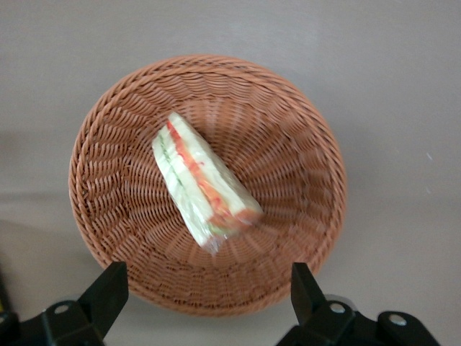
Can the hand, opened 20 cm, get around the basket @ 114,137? No.
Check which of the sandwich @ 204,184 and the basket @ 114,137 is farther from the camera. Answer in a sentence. Looking at the sandwich @ 204,184 and the basket @ 114,137, the one further back is the basket.
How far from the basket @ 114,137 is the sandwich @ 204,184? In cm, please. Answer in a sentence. The sandwich @ 204,184 and the basket @ 114,137 are 13.0 cm apart.
